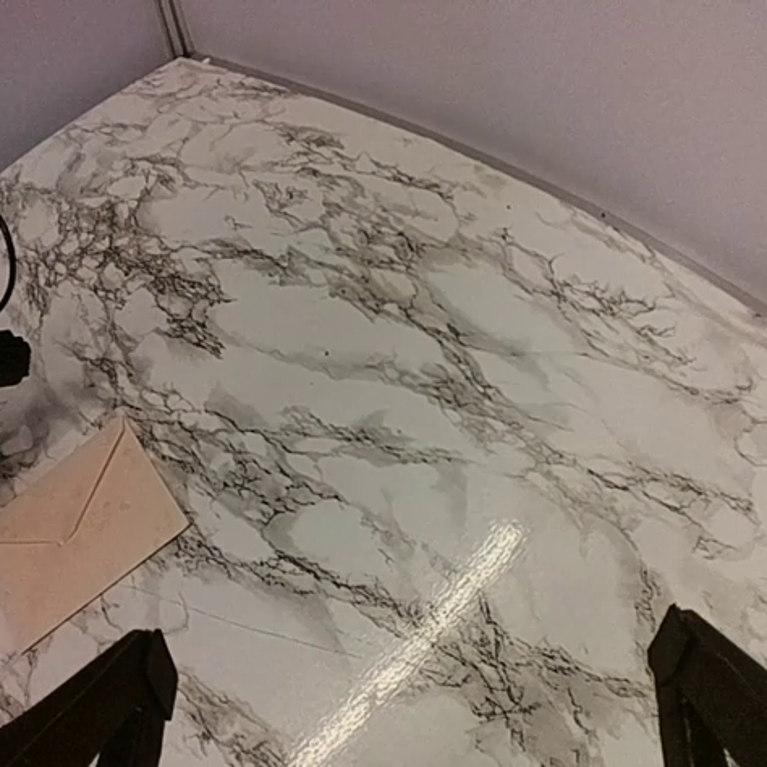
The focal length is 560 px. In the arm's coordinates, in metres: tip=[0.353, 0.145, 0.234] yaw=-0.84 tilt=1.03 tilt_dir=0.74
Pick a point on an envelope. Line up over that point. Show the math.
Envelope: pixel (102, 510)
Where the gripper would land: (412, 695)
Error right in the image ≈ -0.213 m
Error up in the image ≈ 0.112 m
Image right, in the arm's axes = (cos(yaw), sin(yaw)) = (cos(-0.84), sin(-0.84)) = (0.667, -0.745)
Image up, in the arm's axes = (-sin(yaw), cos(yaw)) = (0.745, 0.667)
Move = error right × image right + error up × image up = -0.213 × (0.667, -0.745) + 0.112 × (0.745, 0.667) = (-0.059, 0.233) m
Goal = tip + move = (0.353, 0.145) + (-0.059, 0.233) = (0.294, 0.378) m
Length of the move = √((-0.059)² + 0.233²) = 0.240 m
Lined up before moving (within 0.02 m)? 0.240 ≥ 0.02, so no
